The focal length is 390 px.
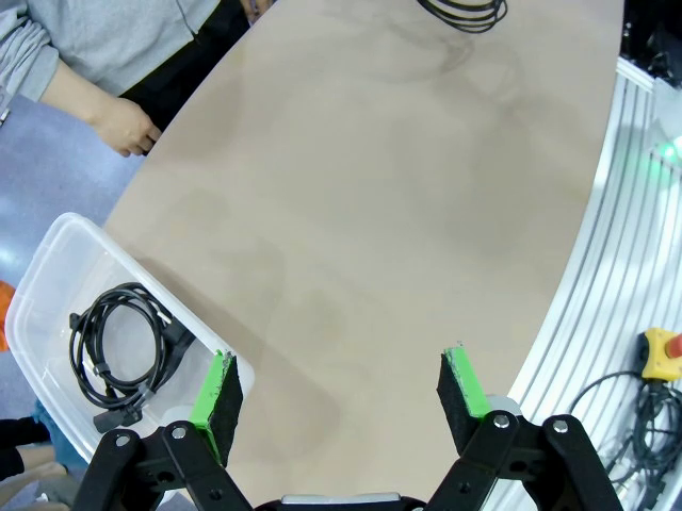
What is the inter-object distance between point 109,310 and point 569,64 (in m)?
0.780

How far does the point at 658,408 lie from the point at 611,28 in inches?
27.04

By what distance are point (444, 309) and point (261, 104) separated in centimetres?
38.5

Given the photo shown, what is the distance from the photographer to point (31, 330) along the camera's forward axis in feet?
1.352

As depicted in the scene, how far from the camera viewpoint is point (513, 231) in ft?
1.444

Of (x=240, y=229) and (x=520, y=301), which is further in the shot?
(x=240, y=229)

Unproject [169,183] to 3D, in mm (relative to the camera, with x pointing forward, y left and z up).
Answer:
(518, 248, 114)

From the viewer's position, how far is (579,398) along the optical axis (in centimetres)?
50.6

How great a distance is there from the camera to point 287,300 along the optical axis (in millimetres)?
455

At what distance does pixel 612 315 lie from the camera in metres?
0.529

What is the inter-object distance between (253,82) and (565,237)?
19.70 inches

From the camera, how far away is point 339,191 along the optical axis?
480 millimetres

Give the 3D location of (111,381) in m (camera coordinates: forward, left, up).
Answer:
(0.418, 0.293, -0.154)

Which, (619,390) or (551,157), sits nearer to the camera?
(551,157)

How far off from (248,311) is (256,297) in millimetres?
19

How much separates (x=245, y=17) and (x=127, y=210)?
495 mm

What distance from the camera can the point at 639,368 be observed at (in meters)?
0.488

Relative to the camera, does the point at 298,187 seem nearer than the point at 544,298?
No

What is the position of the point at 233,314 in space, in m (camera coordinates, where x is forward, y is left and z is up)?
(0.459, 0.131, -0.065)

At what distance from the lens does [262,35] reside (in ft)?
1.868

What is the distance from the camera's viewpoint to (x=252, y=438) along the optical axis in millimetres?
420
